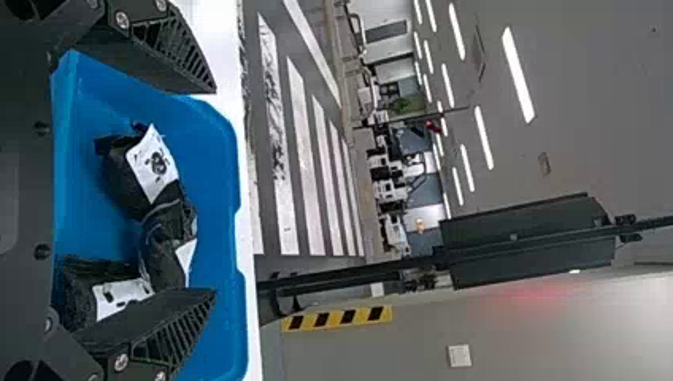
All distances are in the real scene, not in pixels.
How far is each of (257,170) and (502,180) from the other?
15.632 feet

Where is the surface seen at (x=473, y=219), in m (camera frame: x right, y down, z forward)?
(0.643, 0.151, 1.679)

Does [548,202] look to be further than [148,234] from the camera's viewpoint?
Yes

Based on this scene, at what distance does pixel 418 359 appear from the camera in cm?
220.2

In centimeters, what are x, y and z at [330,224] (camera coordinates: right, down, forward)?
(-14.3, 46.4, 449.0)

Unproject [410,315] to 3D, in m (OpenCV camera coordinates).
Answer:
(0.450, 0.831, 2.263)

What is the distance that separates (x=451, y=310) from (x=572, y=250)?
0.898 m

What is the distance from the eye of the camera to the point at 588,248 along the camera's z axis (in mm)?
1537

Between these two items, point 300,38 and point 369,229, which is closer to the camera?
point 300,38

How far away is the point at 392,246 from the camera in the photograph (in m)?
9.022

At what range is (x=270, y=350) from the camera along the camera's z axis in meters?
2.221

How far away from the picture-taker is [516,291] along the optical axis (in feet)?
7.096

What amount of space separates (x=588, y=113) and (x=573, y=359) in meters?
2.213

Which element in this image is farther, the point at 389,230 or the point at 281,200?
the point at 389,230

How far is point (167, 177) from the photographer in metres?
0.354

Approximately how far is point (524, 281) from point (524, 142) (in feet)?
9.843

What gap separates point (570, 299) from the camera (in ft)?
6.787

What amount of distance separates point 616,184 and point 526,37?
2176mm

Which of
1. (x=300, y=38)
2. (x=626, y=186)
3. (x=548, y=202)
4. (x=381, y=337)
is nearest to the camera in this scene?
(x=548, y=202)

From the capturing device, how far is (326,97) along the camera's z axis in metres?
5.820

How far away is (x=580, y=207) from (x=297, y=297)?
2.107 meters

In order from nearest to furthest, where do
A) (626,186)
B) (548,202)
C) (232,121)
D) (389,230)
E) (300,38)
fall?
(232,121)
(548,202)
(626,186)
(300,38)
(389,230)

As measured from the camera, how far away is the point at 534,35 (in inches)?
153.32
